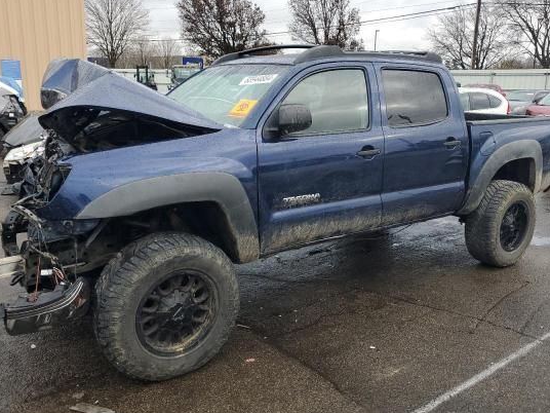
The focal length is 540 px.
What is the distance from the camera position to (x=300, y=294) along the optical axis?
459cm

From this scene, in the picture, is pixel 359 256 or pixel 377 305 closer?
pixel 377 305

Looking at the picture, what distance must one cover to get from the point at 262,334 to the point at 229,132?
4.85ft

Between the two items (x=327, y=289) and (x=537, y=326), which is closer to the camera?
(x=537, y=326)

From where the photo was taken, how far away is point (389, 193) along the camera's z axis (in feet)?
13.6

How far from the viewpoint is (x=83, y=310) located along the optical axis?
3.01 metres

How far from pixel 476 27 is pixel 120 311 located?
33.8m

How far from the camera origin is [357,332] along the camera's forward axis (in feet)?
12.6

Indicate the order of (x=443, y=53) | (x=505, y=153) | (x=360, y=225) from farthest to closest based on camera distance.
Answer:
1. (x=443, y=53)
2. (x=505, y=153)
3. (x=360, y=225)

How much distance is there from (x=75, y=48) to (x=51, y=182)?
1723 cm

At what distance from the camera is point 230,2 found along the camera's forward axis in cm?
4838

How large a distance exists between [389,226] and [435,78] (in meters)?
1.42

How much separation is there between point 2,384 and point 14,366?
0.71ft

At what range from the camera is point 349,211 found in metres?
3.89

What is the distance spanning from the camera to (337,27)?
48.1m

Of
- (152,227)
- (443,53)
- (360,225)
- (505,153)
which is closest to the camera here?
(152,227)

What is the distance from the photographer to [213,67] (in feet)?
15.4

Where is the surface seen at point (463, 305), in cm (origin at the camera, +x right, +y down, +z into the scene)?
(154, 81, 433)

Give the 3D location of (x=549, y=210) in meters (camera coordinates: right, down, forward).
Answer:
(4.22, 0.05, 8.11)

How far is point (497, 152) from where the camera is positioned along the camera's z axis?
4.83m

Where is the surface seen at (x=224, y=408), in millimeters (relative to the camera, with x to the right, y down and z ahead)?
(-278, 1105, 2936)

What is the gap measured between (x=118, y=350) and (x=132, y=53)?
62.5 meters

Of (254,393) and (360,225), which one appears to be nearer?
(254,393)
